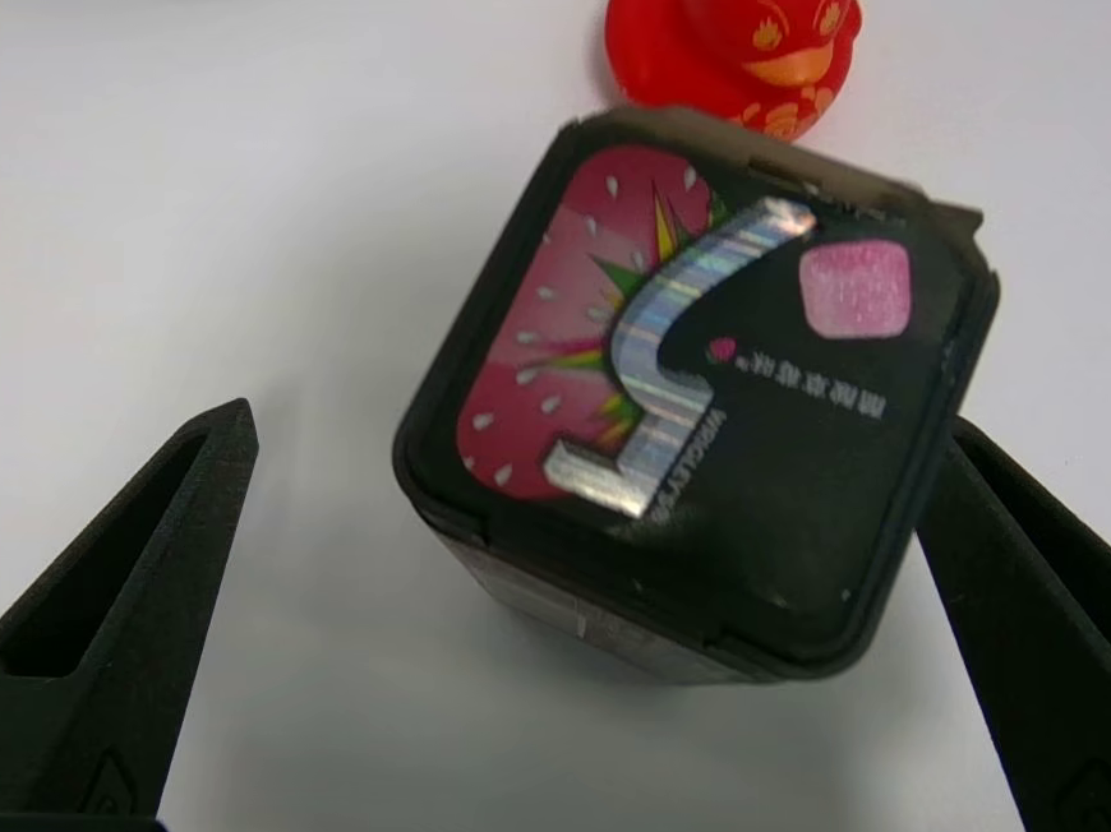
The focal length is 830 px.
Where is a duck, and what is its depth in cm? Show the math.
Position in the image: (734, 54)
Edge pixels: (609, 68), (849, 68)
Size in pixels = 849 - 609 = 240 px
Real size ≈ 4.3 cm
Distance = focal length · real size / size in pixels = 830 · 4.3 / 240 = 14.9 cm
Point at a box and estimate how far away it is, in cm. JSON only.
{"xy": [696, 431], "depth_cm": 6.9}
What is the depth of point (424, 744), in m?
0.141
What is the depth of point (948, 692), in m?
0.136
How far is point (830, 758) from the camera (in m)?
0.135
